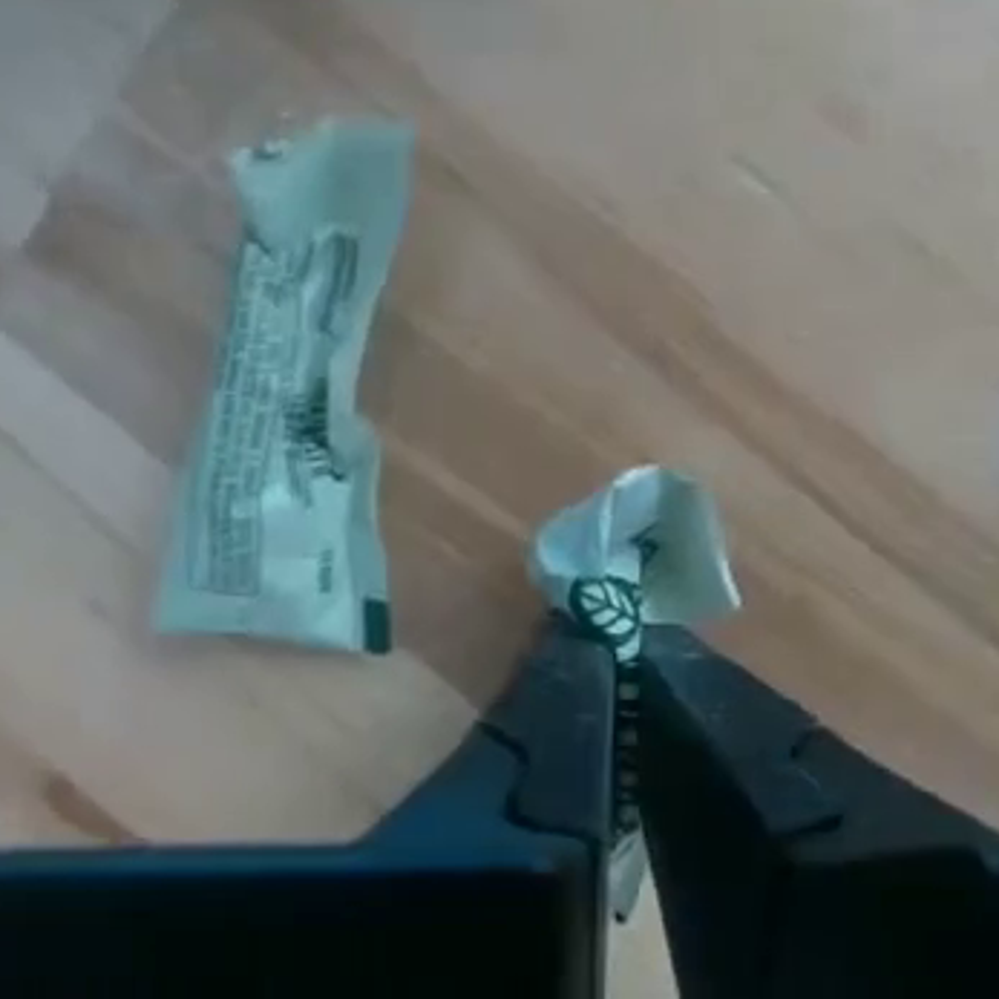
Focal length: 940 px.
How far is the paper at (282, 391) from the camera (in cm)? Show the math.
Real span ≈ 5.6 cm
Edge pixels: (272, 636), (293, 141)
Span in pixels = √((293 - 272)² + (636 - 141)²) = 495 px
Depth = focal length × real span / span in pixels = 940 × 5.6 / 495 = 10.6 cm
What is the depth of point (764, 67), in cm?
9.6
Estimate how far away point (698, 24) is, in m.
0.10
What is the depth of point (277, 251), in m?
0.10
